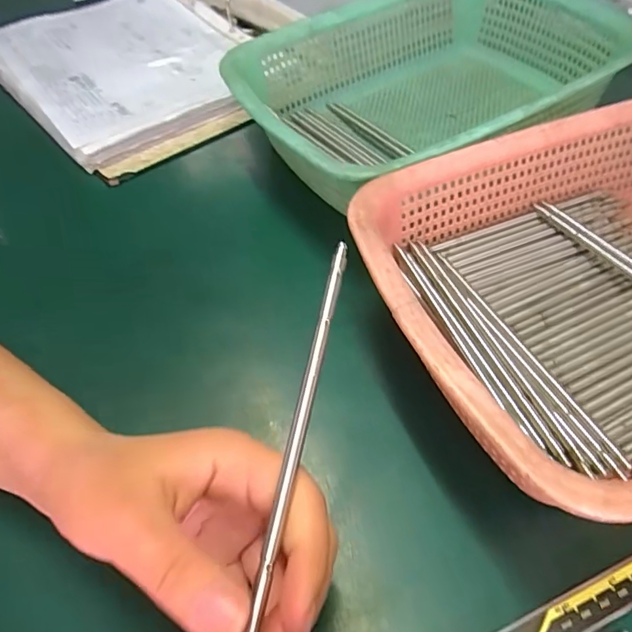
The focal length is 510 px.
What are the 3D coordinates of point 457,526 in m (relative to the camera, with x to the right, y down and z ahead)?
(0.072, 0.106, 0.254)

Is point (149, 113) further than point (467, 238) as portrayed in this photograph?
Yes

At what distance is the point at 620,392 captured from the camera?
0.26 meters

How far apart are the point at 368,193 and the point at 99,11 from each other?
50.1cm

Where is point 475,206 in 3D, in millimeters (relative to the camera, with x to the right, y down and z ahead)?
(109, -75, 340)

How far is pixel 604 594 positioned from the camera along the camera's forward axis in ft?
0.72

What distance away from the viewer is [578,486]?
0.596ft

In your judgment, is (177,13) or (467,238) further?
(177,13)

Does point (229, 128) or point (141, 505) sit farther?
point (229, 128)

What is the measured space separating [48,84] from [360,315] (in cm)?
39.3

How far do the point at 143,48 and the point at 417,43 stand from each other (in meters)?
0.28

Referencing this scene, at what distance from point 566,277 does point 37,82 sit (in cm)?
50.2

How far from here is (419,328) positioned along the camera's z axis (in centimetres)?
23.3

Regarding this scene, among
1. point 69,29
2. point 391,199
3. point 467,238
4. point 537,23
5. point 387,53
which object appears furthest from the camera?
point 69,29

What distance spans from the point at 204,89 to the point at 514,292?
0.36 metres

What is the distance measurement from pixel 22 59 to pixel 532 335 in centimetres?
55.8

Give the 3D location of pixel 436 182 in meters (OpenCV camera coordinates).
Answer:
(0.077, -0.084, 0.316)

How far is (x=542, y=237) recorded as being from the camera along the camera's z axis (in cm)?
34.1

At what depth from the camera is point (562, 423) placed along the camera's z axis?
0.799ft

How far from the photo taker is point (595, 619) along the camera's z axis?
0.21m

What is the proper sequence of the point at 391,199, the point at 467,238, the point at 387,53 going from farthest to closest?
the point at 387,53 → the point at 467,238 → the point at 391,199

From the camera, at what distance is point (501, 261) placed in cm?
33.3

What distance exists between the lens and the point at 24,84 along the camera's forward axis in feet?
1.62
